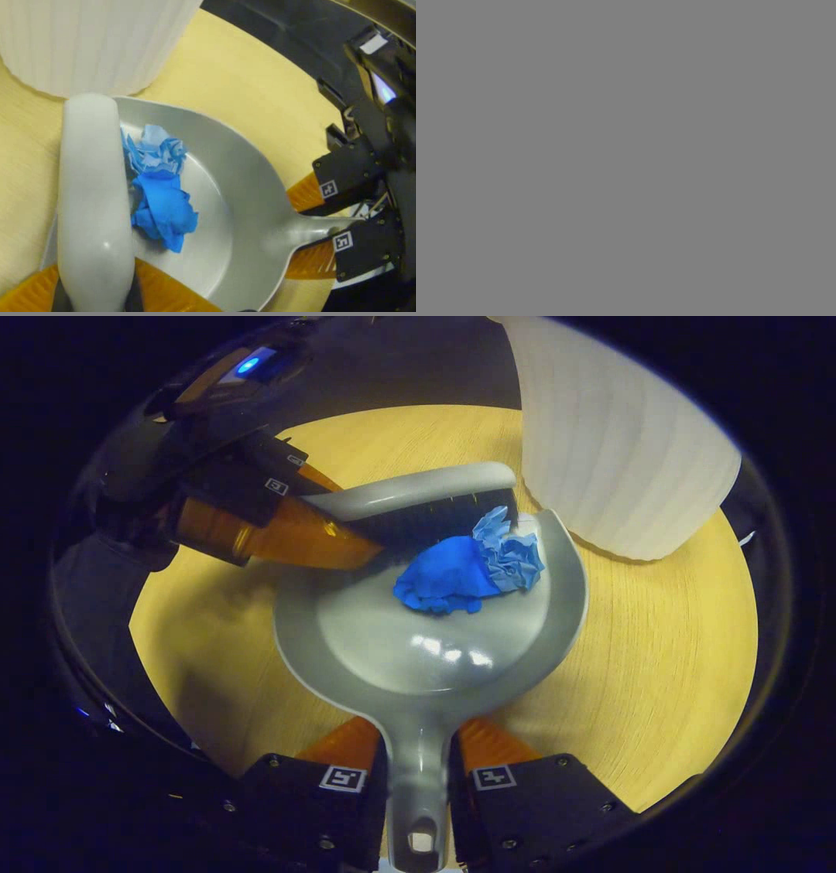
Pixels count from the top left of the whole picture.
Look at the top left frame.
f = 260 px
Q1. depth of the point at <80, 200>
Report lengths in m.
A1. 0.103 meters

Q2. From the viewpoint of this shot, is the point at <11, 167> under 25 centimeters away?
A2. yes

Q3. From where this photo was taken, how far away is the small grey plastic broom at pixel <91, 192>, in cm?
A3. 10.7 centimeters

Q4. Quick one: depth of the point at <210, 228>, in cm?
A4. 21.4 centimeters

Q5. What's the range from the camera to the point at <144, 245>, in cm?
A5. 17.8 centimeters

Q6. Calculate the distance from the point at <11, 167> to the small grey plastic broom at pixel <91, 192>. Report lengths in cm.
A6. 10.6 centimeters

